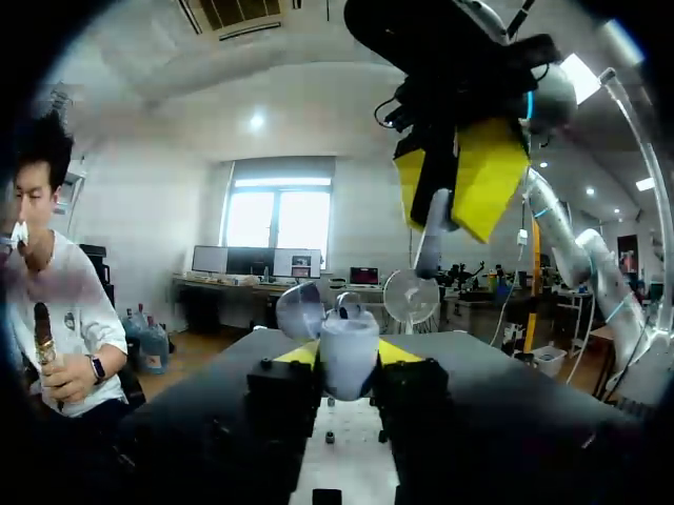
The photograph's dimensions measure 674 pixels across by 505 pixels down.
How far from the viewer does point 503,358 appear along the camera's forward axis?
1.260ft

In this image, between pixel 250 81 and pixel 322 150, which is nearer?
pixel 250 81

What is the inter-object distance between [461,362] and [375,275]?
6.775 feet

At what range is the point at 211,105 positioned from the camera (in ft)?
5.342

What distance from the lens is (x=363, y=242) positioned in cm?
287.8

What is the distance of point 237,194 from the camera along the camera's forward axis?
3.036 metres

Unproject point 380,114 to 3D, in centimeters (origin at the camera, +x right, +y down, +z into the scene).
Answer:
(37.4, -157.8, 205.7)

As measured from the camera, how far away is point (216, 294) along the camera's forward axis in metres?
2.727

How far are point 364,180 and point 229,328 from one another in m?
2.830

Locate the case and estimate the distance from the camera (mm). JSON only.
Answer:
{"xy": [348, 342], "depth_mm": 75}

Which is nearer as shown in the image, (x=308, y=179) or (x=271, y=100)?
(x=271, y=100)

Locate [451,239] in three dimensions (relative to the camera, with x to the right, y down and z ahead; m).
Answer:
(1.453, -0.249, 2.840)

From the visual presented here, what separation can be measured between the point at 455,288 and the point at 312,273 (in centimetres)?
151.4

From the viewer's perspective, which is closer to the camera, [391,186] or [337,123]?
[337,123]

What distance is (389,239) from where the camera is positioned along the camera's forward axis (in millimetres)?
2874

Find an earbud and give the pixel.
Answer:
(428, 237)

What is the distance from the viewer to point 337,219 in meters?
2.912

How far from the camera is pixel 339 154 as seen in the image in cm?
287.9

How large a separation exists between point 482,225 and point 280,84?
7.584ft
